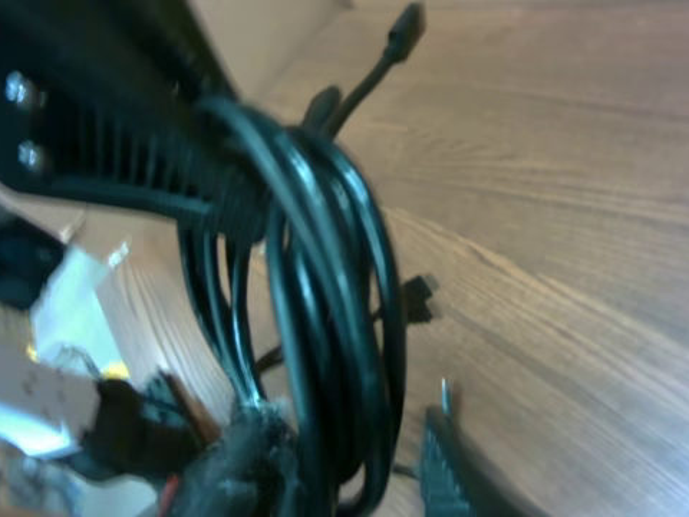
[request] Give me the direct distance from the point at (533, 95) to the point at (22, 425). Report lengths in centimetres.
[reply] Estimated: 63.1cm.
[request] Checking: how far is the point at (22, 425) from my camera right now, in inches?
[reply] Its depth is about 15.4in.
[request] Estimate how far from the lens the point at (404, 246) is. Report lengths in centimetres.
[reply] I'd say 55.3cm.
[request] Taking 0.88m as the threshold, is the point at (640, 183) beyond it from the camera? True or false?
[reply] False.
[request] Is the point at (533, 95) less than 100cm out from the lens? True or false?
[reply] True.
